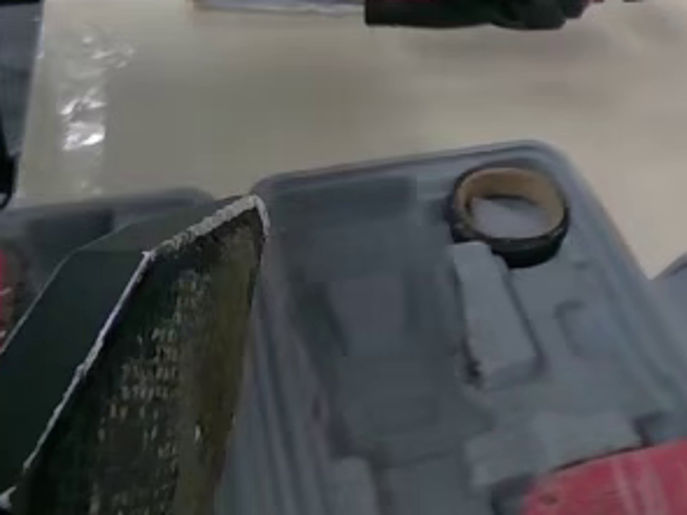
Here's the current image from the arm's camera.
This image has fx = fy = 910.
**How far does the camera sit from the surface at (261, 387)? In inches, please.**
10.6 in

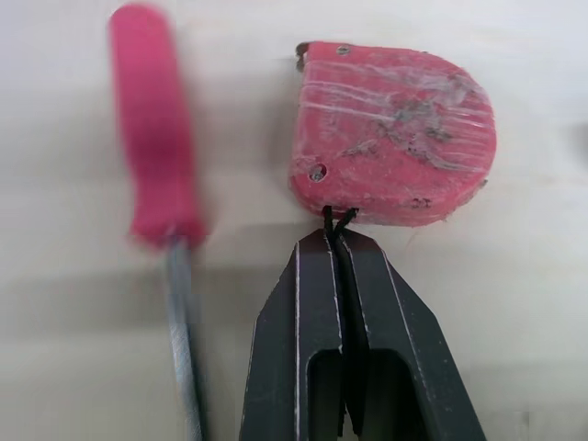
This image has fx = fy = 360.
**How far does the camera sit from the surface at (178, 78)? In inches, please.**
5.1 in

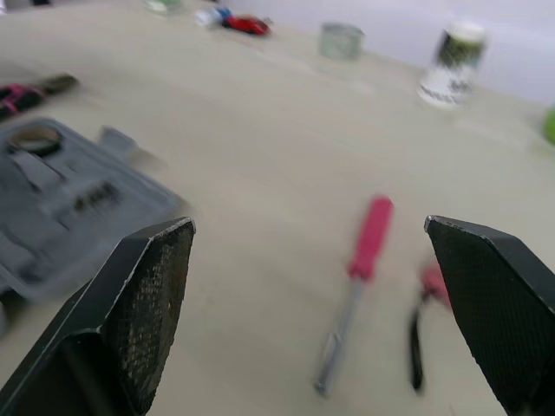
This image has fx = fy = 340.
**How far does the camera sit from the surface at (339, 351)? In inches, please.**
8.4 in

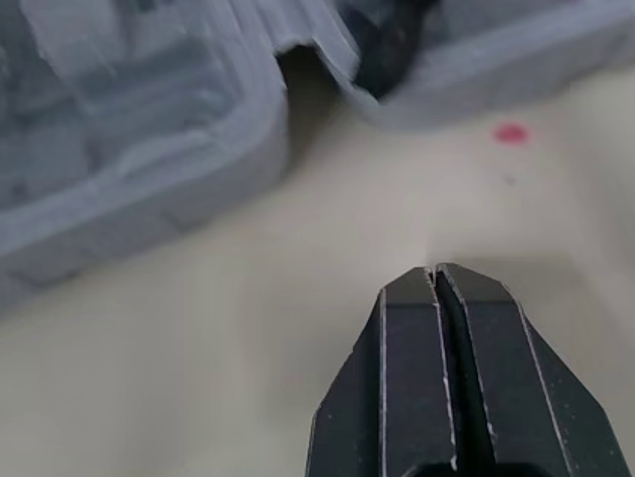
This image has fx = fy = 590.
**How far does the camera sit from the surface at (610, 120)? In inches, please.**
4.4 in

